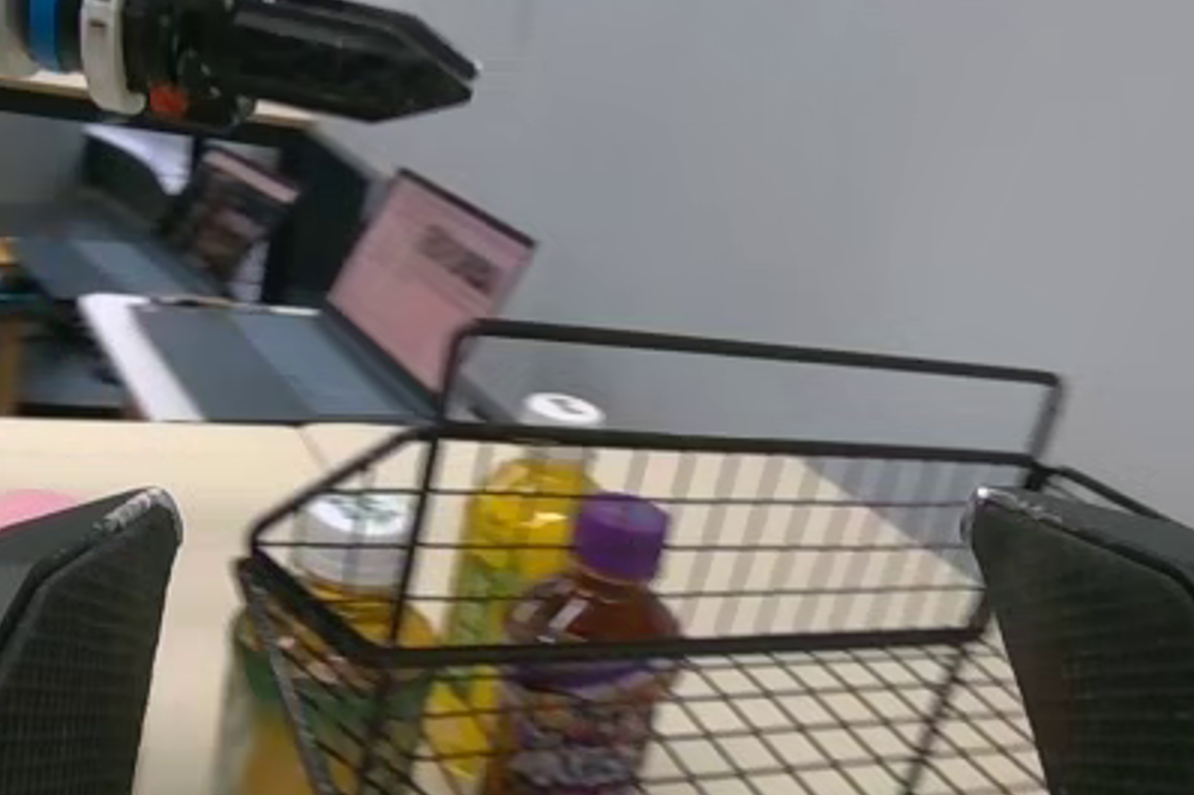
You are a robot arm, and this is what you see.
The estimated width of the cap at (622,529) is 2.6 centimetres.
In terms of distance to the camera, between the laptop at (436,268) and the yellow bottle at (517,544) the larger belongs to the laptop.
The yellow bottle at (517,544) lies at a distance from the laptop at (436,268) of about 86.1 centimetres.
